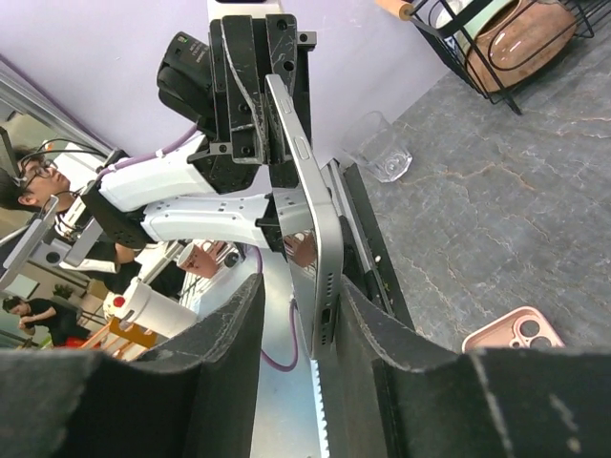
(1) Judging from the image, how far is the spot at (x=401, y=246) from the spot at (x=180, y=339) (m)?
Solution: I'd say 0.443 m.
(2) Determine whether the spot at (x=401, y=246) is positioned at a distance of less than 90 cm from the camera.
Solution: Yes.
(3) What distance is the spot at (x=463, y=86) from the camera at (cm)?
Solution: Maybe 59.9 cm.
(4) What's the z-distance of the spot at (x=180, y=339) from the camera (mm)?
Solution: About 86 mm.
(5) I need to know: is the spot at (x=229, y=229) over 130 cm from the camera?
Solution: No.
